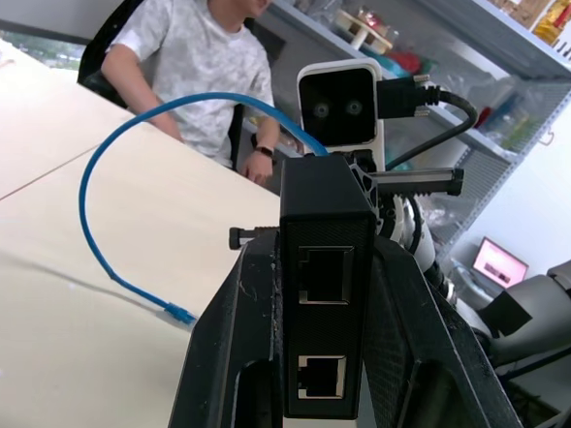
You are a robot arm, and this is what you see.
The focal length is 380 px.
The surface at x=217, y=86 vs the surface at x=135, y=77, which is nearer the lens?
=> The surface at x=135, y=77 is closer to the camera.
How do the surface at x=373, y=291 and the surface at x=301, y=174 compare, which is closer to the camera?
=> The surface at x=373, y=291 is closer to the camera.
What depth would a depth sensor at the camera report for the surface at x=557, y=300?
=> I'd estimate 13.3 inches.
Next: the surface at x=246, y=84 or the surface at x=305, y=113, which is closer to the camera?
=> Should be the surface at x=305, y=113.
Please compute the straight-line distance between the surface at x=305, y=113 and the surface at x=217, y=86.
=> About 38.7 inches, straight-line.
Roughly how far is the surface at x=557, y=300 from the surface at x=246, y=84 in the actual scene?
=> It comes to 40.3 inches.
